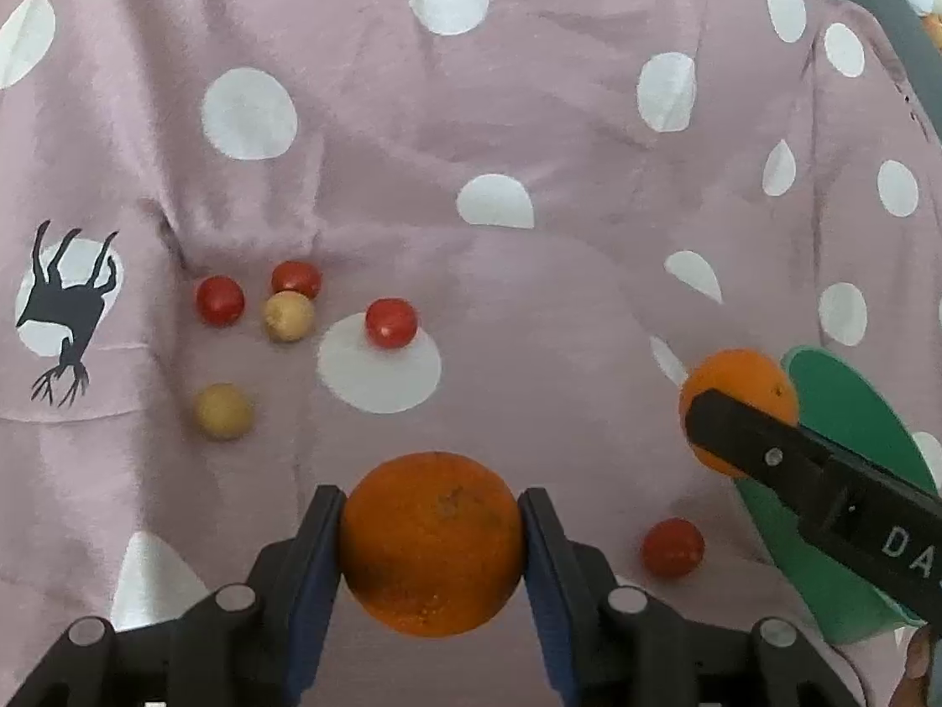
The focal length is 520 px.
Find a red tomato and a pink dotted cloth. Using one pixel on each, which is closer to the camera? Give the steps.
Red tomato: at (392, 321), depth ≈ 27.6 cm
Pink dotted cloth: at (606, 138), depth ≈ 37.0 cm
Depths: 27.6 < 37.0
Answer: red tomato
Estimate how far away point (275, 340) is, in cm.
27.1
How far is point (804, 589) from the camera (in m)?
0.199
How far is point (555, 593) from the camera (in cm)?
8.1
